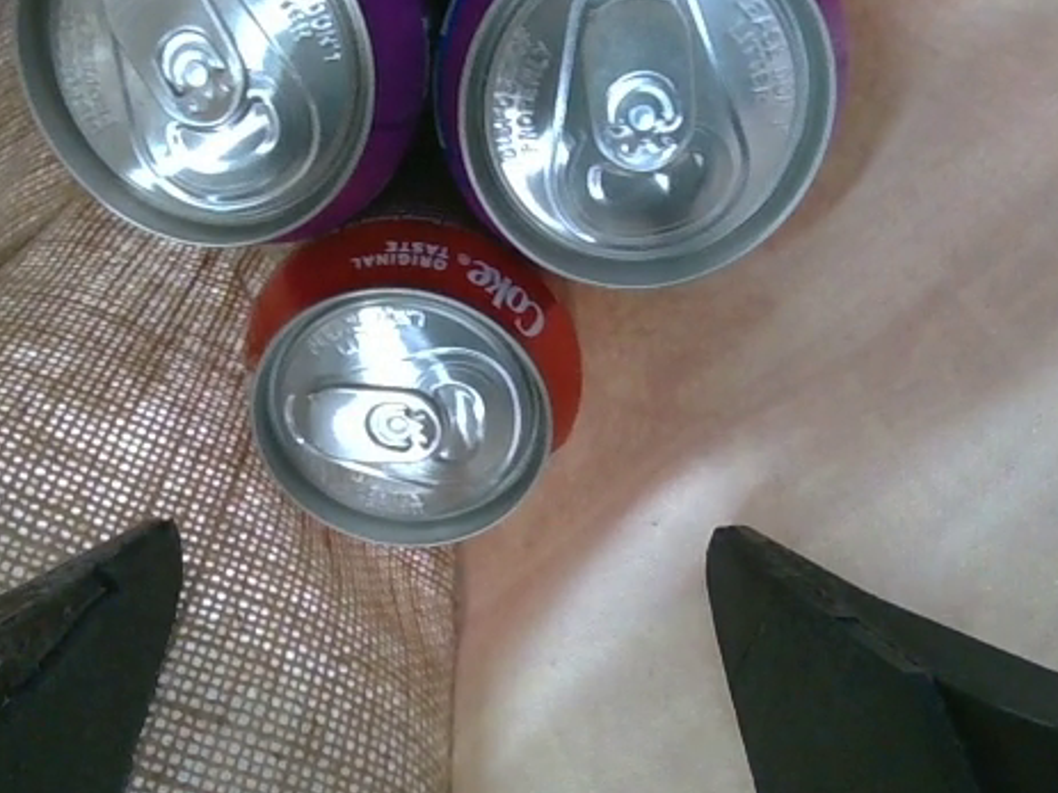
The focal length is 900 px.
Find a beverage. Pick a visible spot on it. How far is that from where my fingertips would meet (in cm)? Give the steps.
Where the fingertips would meet: pixel (443, 527), depth ≈ 14.9 cm
Beverage: pixel (225, 14), depth ≈ 12.8 cm
Ahead = object depth - fingertip depth = 12.8 - 14.9 = -2.1 cm
Right of the fingertips ≈ -3.1 cm
Down from the fingertips ≈ -7.7 cm
Straight-line distance = √(ahead² + right² + down²) = √((-2.1)² + (-3.1)² + (-7.7)²) = 8.6 cm
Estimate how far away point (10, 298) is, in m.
0.176
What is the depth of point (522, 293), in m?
0.155
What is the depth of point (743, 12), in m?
0.121
